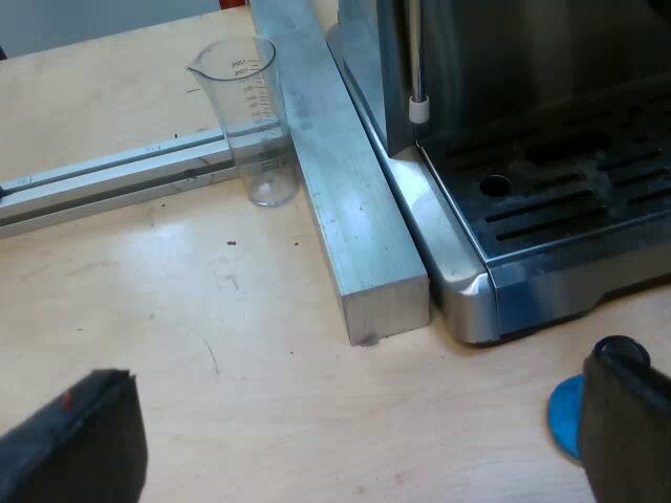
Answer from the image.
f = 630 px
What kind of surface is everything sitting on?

A light wooden tabletop with some scuffs and specks.

From the camera, how far is the tamper at pixel x=564, y=415?

330 mm.

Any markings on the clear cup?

Yes, it has printed graduation lines and numbers on its side.

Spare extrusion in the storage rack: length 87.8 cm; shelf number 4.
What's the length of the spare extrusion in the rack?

87.8 cm

How far is it from pixel x=81, y=294 over to the tamper at pixel x=564, y=415?

323 mm.

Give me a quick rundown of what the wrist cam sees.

A clear beaker stands next to a long metal bar, with an espresso machine on the right and a slotted metal rail on the left. A round blue item with a black top sits at the lower right, partly hidden by a gripper finger. Two dark gripper fingers show at the bottom corners.

